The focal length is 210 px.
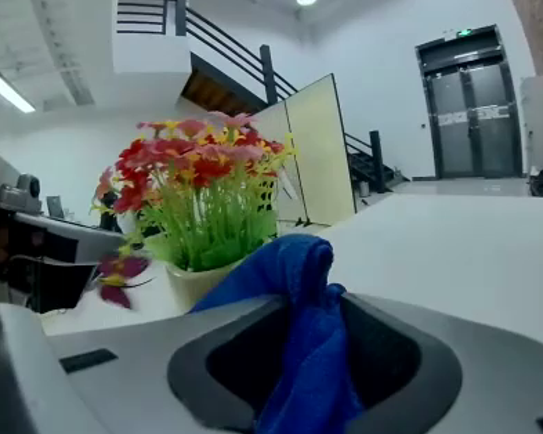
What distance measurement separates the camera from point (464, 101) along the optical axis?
2775mm

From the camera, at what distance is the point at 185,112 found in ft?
13.005

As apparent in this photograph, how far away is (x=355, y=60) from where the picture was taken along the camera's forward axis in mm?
4295

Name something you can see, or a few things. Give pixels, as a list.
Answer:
- cloth [301, 329]
- pot [194, 282]

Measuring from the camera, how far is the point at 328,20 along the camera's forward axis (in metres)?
4.386

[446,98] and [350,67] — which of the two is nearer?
[446,98]

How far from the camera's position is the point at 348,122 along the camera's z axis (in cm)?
511.4

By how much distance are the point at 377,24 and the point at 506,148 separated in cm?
430.4

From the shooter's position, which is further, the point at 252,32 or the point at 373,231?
the point at 252,32

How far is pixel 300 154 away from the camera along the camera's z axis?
2.690 metres

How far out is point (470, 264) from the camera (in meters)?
0.171

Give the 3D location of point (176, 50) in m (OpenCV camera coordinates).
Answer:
(-1.512, -2.332, 2.456)

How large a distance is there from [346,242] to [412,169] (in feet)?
17.082

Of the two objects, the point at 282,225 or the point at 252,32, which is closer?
the point at 282,225

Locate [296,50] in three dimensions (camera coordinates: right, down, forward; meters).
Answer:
(0.507, -4.730, 4.856)

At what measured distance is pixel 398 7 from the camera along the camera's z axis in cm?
286.9

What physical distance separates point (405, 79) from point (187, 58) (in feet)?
15.016

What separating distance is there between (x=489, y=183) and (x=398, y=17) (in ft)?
14.499
